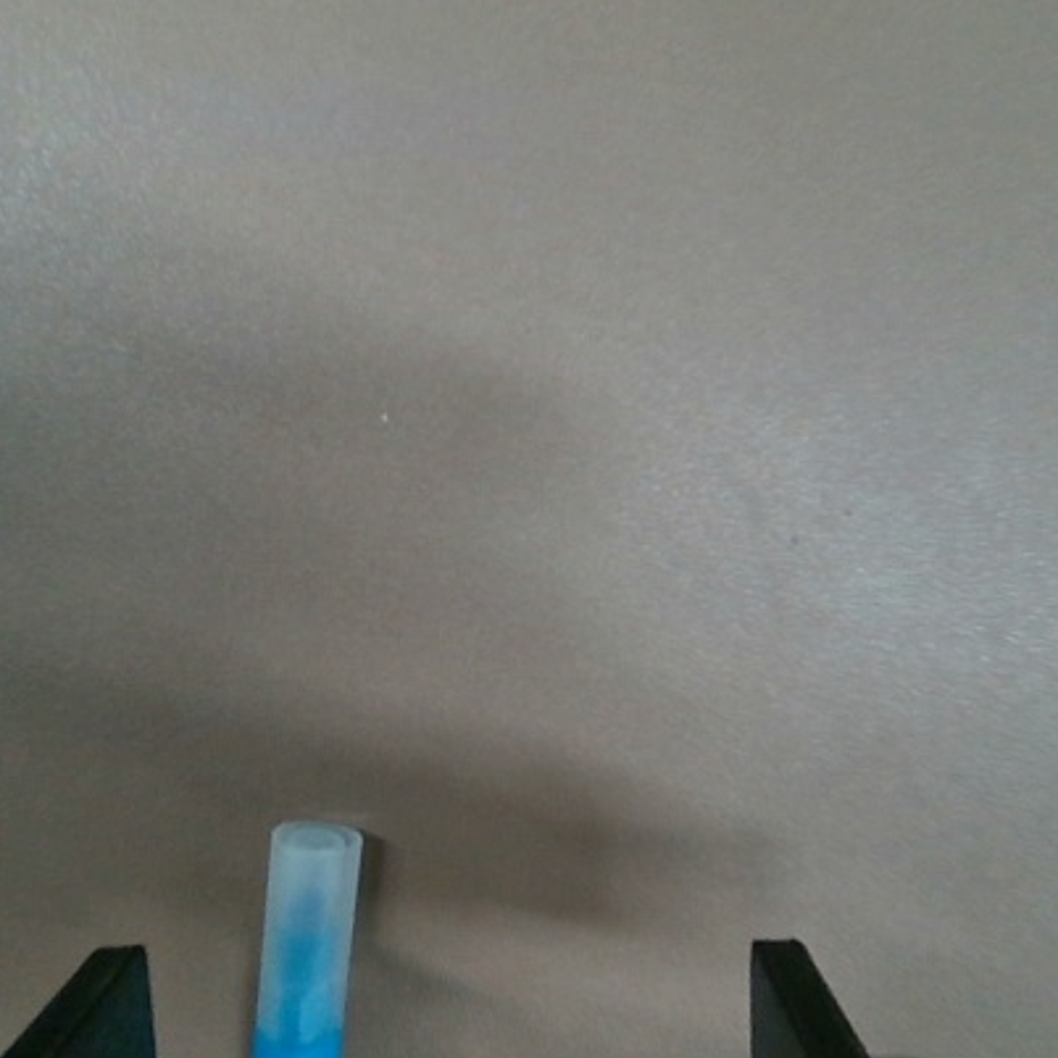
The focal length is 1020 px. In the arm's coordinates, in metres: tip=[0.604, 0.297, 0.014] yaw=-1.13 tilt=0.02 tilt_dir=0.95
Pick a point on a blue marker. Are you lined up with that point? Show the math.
Blue marker: at (311, 861)
Going straight down, the gripper lands at: (457, 924)
Gap right in the image: about -0.024 m
Gap up in the image: about 0.013 m
Image right, in the arm's axes = (cos(yaw), sin(yaw)) = (cos(-1.13), sin(-1.13)) = (0.427, -0.904)
Image up, in the arm's axes = (-sin(yaw), cos(yaw)) = (0.904, 0.427)
Move = gap right * image right + gap up * image up = -0.024 * (0.427, -0.904) + 0.013 * (0.904, 0.427) = (0.002, 0.027) m
New position = tip + move = (0.604, 0.297) + (0.002, 0.027) = (0.606, 0.324) m
Length of the move = sqrt(0.002^2 + 0.027^2) = 0.027 m
Lined up (within 0.02 m)? 0.027 >= 0.02, so no
